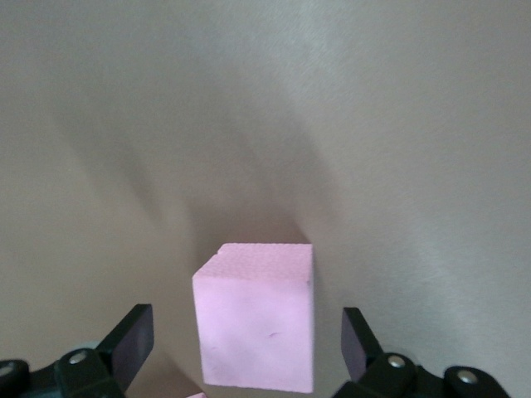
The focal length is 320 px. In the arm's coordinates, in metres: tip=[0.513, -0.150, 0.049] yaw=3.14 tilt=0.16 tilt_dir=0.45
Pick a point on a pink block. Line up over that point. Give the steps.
Pink block: at (253, 290)
Going straight down, the gripper lands at: (247, 324)
Offset right in the image ≈ 0.003 m
Offset up in the image ≈ 0.019 m
Image right, in the arm's axes = (cos(yaw), sin(yaw)) = (cos(3.14), sin(3.14)) = (-1.000, 0.002)
Image up, in the arm's axes = (-sin(yaw), cos(yaw)) = (-0.002, -1.000)
Move = offset right · image right + offset up · image up = 0.003 · (-1.000, 0.002) + 0.019 · (-0.002, -1.000) = (-0.003, -0.019) m
Goal = tip + move = (0.513, -0.150) + (-0.003, -0.019) = (0.510, -0.169) m
Distance to move = √((-0.003)² + (-0.019)²) = 0.019 m
Lined up before moving (within 0.02 m)? 0.019 < 0.02, so yes
